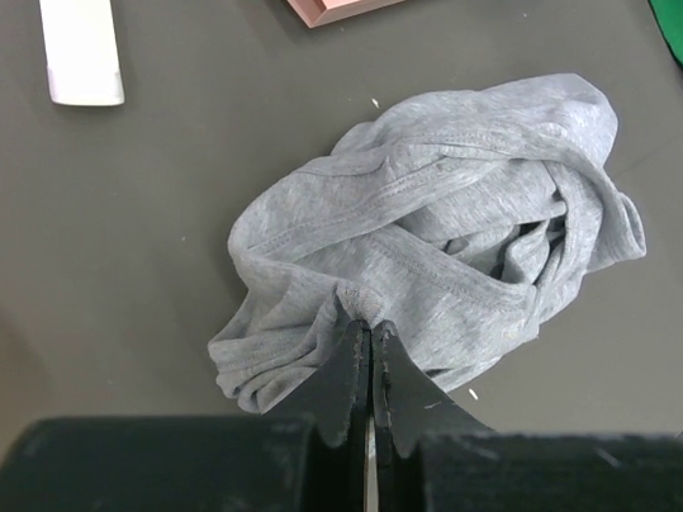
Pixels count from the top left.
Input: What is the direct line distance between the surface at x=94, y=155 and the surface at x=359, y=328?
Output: roughly 17.7 centimeters
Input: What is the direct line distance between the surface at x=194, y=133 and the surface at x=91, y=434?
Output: roughly 24.9 centimeters
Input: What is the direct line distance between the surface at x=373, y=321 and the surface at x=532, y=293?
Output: roughly 10.4 centimeters
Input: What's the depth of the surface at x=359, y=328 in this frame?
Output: 13.6 centimeters, roughly.
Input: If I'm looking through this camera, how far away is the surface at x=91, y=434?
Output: 3.5 centimeters.
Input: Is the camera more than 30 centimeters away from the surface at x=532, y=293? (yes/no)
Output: No.
